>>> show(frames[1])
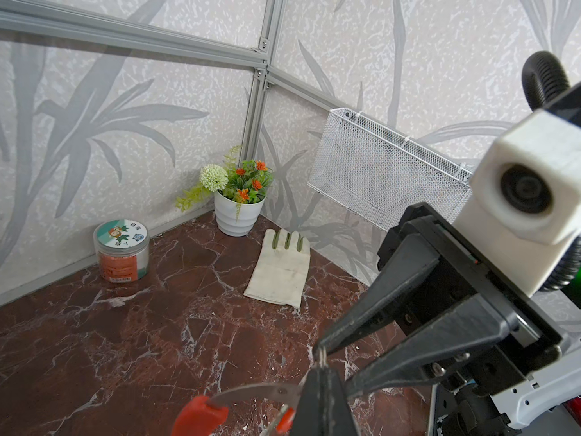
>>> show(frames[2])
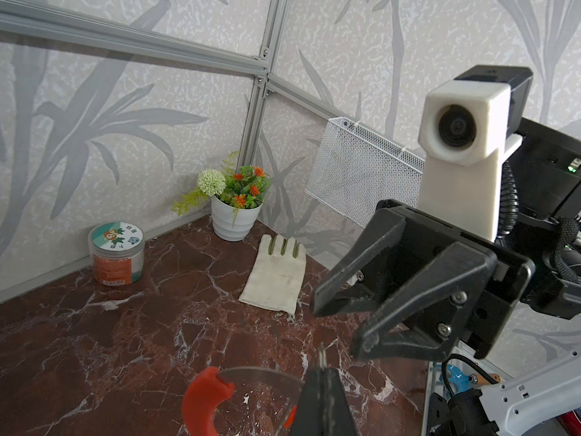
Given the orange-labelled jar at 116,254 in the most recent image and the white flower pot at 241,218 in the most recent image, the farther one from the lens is the white flower pot.
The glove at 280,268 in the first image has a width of 13 cm.
